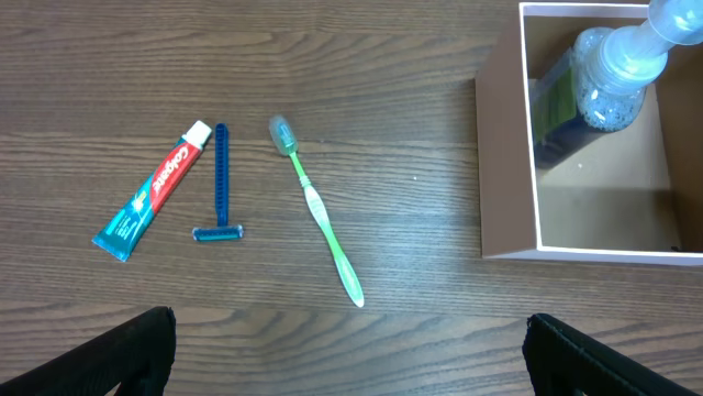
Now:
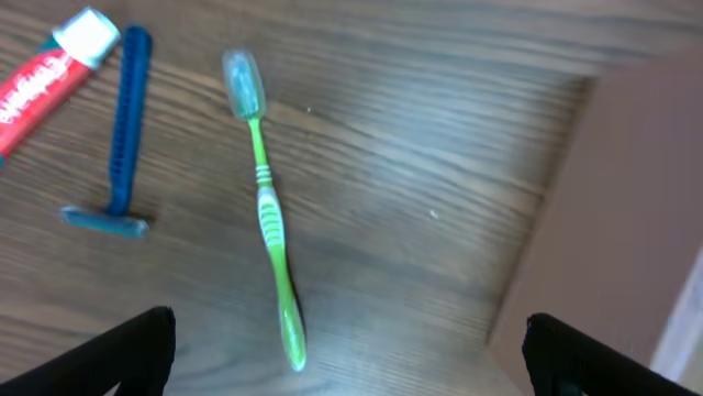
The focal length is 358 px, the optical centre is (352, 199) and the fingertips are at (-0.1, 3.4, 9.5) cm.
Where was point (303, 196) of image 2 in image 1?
[332, 189]
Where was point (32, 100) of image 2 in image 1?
[171, 173]
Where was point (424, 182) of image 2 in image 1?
[403, 161]
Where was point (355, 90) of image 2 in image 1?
[345, 123]
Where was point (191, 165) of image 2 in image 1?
[261, 191]
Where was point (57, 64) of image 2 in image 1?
[185, 149]
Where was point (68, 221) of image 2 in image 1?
[195, 240]
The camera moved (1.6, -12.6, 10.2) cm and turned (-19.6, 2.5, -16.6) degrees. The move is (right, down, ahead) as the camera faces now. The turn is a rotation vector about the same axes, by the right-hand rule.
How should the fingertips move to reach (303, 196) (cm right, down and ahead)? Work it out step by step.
Same point in image 1: (332, 189)
Lens distortion: small
Without the rotation = (332, 189) rotated by (19.6, -2.5, 16.6) degrees = (337, 53)
Parallax in y = 53 - 196 = -143 px
Pixels from centre = 53 - 199 = -146 px
Depth = (focal length * move down - pixels from centre * move ahead) / parallax = (358 * (-12.6) - (-146) * 10.2) / (-143) = (-4510.8 - (-1489.2)) / (-143) = -3021.6 / (-143) = 21.1 cm
Right of the camera = (x - centre x) * depth / focal length = (303 - 352) * 21.1 / 358 = -2.9 cm
Down from the camera = (y - centre y) * depth / focal length = (196 - 199) * 21.1 / 358 = -0.2 cm
From the fingertips = (right, down, depth) - fingertips = (-2.9, -0.2, 21.1) - (-0.1, 3.4, 9.5) = (-2.8, -3.6, 11.6) cm
Would closing now pinch that exact spot? no
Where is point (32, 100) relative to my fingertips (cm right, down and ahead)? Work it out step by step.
Same point in image 1: (171, 173)
Lens distortion: small
Without the rotation = (171, 173) rotated by (19.6, -2.5, 16.6) degrees = (164, -23)
Parallax in x = 164 - 32 = 132 px
Pixels from centre = 164 - 352 = -188 px
Depth = (focal length * move right - pixels from centre * move ahead) / parallax = (358 * 1.6 - (-188) * 10.2) / 132 = (572.8 - (-1917.6)) / 132 = 2490.4 / 132 = 18.9 cm
Right of the camera ~ -17.1 cm
Down from the camera ~ -5.3 cm
From the fingertips = (right, down, depth) - fingertips = (-17.1, -5.3, 18.9) - (-0.1, 3.4, 9.5) = (-17.0, -8.7, 9.4) cm
Would closing now pinch that exact spot? no
